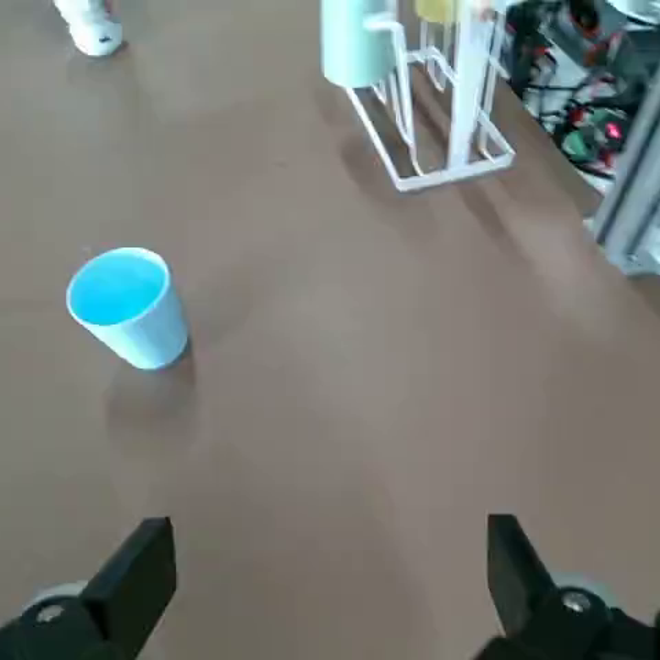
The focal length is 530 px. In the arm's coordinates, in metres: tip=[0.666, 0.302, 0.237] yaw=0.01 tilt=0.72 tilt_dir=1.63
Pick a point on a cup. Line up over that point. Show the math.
Cup: pixel (123, 299)
Spot straight below the gripper: (368, 615)
Error right in the image ~ -0.204 m
Error up in the image ~ 0.232 m
Image right, in the arm's axes = (cos(yaw), sin(yaw)) = (cos(0.01), sin(0.01)) = (1.000, 0.010)
Image up, in the arm's axes = (-sin(yaw), cos(yaw)) = (-0.010, 1.000)
Move = error right * image right + error up * image up = -0.204 * (1.000, 0.010) + 0.232 * (-0.010, 1.000) = (-0.206, 0.230) m
New position = tip + move = (0.666, 0.302) + (-0.206, 0.230) = (0.460, 0.532) m
Length of the move = sqrt((-0.206)**2 + 0.230**2) = 0.309 m
Lined up to begin with (within 0.02 m)? 0.309 >= 0.02, so no
